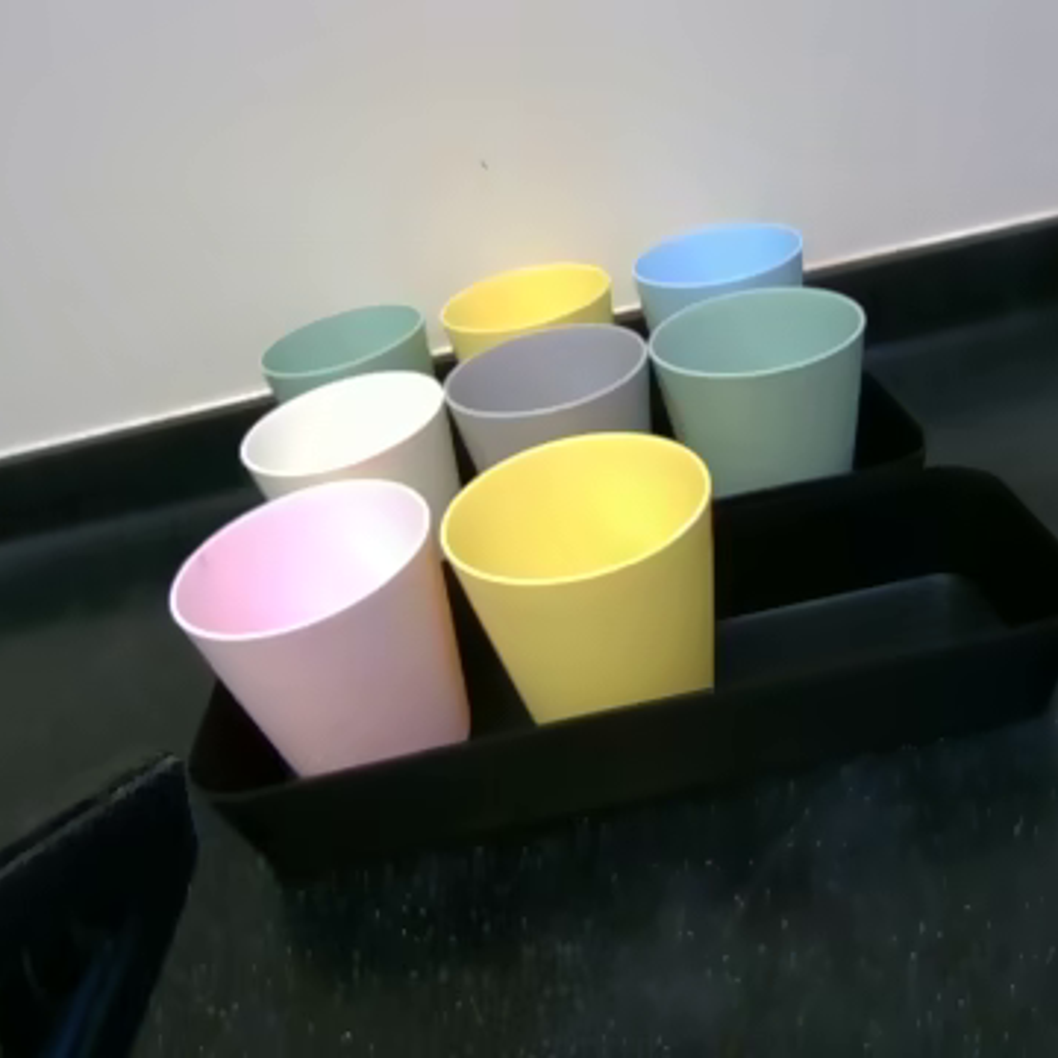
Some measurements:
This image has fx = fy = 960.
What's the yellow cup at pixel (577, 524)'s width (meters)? 0.067 meters
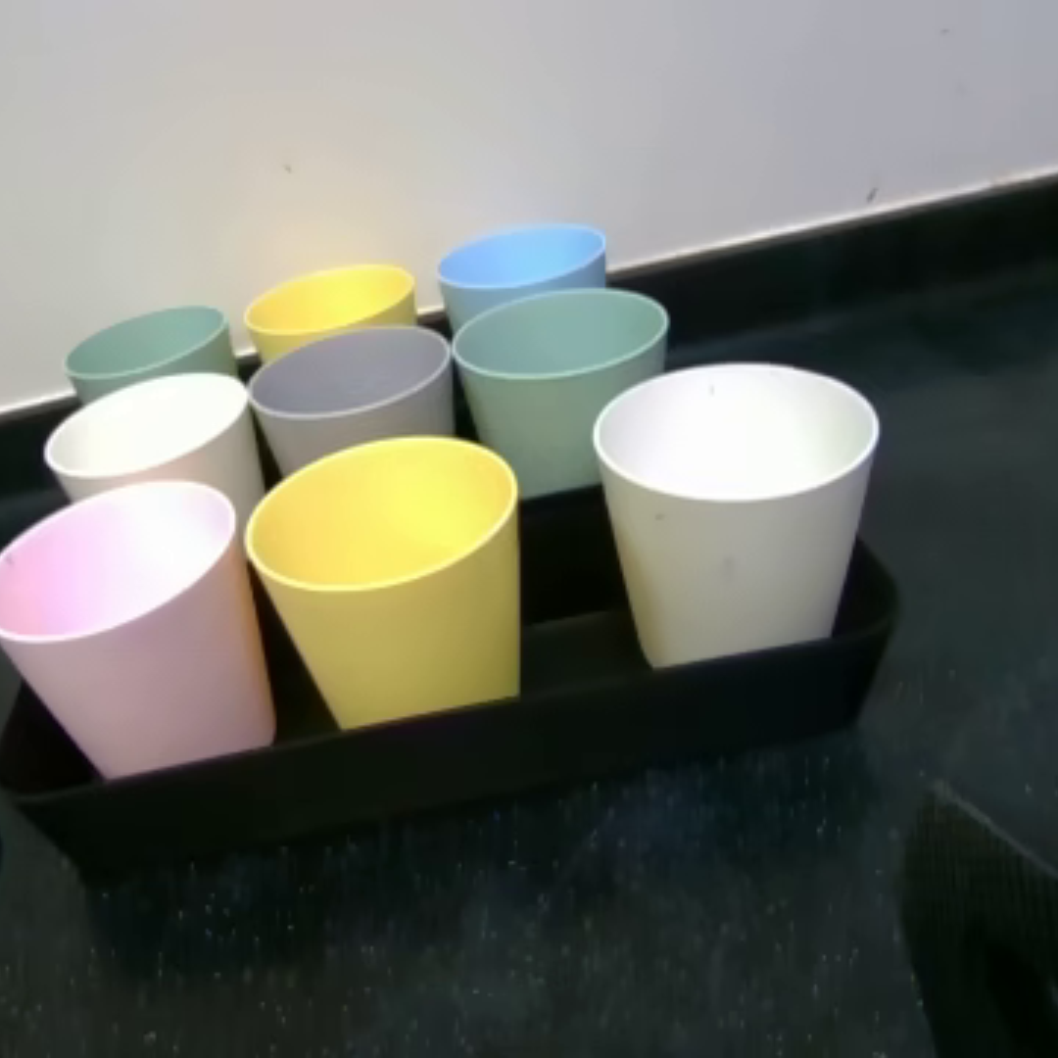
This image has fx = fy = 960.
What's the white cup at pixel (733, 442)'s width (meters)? 0.066 meters
